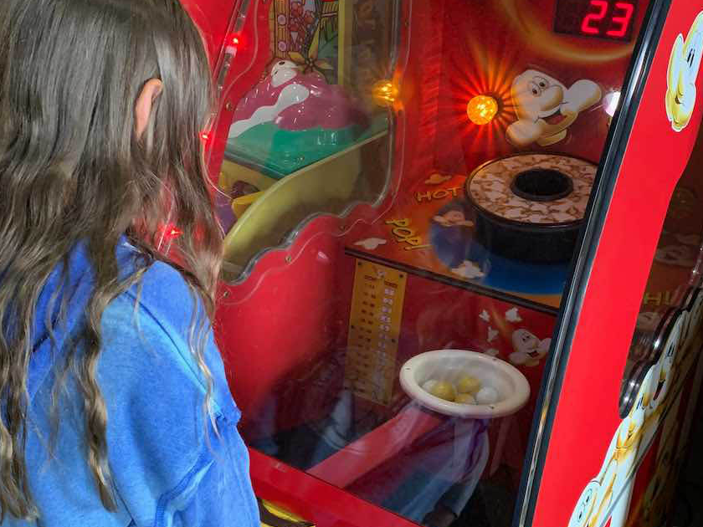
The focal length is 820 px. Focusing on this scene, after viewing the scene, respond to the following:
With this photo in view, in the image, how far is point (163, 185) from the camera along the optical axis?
2.95ft

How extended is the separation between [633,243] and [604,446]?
0.33 m

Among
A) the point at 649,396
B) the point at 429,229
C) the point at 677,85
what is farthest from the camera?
the point at 429,229

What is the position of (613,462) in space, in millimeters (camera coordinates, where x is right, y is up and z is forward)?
(390, -295, 1226)

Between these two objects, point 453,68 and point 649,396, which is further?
point 453,68

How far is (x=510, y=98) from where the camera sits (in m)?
1.66

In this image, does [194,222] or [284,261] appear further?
[284,261]

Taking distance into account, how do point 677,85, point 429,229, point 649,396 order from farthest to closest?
point 429,229, point 649,396, point 677,85

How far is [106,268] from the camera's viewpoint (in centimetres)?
80

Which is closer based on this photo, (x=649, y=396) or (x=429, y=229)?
(x=649, y=396)

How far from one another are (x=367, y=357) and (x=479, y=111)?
0.56 meters

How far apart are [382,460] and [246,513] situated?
0.37m

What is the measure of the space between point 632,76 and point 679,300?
75 cm

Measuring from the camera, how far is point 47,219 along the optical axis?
0.81 m

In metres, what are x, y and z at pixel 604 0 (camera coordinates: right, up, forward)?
(0.48, 0.49, 1.55)

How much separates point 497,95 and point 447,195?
23 centimetres

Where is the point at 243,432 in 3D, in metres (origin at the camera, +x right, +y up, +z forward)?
(-0.19, -0.29, 1.43)

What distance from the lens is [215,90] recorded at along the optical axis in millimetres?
1411

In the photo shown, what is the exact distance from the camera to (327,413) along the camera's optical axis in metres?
1.44

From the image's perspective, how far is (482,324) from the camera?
1.45 m

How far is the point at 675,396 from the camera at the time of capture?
1630 millimetres

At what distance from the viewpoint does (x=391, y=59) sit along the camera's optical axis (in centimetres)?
165

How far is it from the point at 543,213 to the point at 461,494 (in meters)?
0.53
